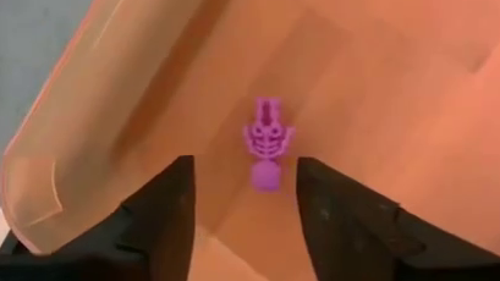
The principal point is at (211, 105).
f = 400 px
Prompt: With x right, y down, z forward as the camera axes, give the position of the purple skeleton relative to the gripper's fingertips in centimeters.
Response: (1.0, -0.7, 3.9)

